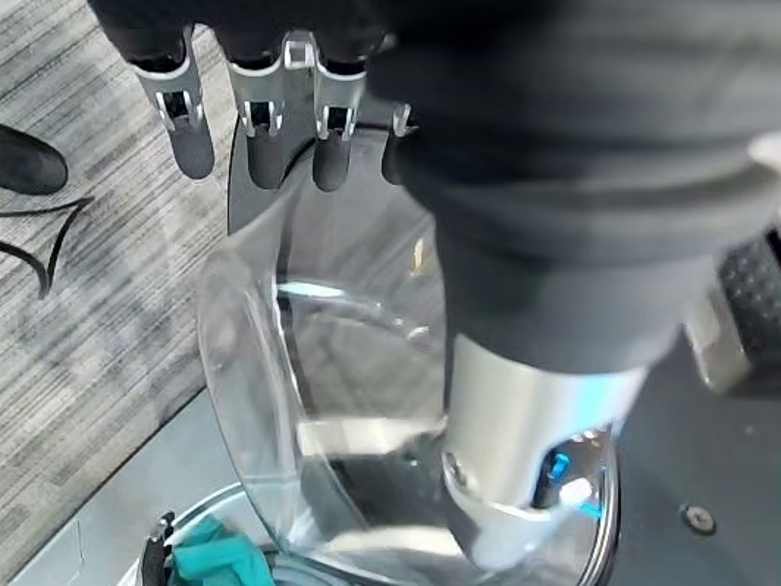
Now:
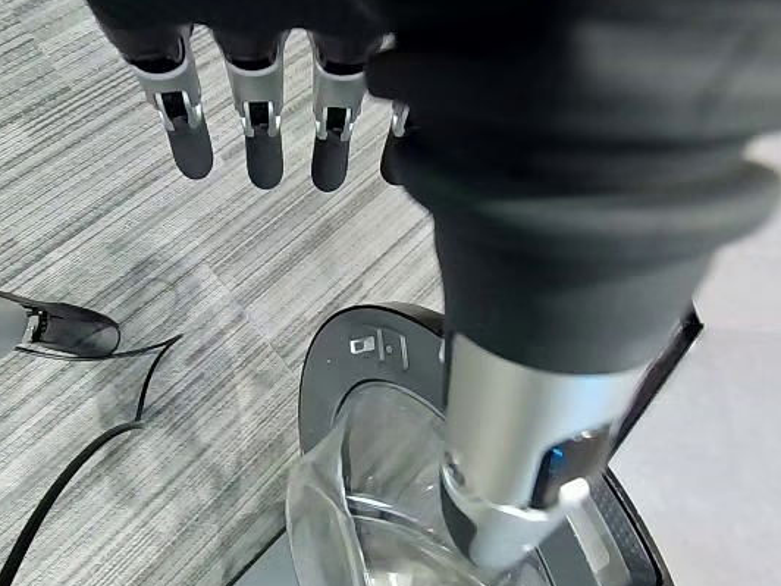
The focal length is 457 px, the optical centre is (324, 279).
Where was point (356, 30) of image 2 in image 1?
on the gripper
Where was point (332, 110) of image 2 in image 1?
on the gripper
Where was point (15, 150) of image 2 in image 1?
out of view
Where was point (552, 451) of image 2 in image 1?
on the gripper
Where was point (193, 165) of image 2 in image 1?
on the gripper
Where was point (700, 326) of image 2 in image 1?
hidden
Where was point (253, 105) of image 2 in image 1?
on the gripper
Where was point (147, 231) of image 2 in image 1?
out of view
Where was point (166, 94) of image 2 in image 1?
on the gripper
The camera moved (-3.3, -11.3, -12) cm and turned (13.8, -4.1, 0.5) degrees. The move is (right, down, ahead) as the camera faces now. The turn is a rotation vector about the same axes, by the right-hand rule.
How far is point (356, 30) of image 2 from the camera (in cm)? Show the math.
Match in image 1: it moves with the camera, so can't triangulate
Estimated depth ≈ 7.2 cm
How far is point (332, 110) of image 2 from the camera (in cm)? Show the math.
Match in image 1: it moves with the camera, so can't triangulate
Estimated depth ≈ 16.6 cm
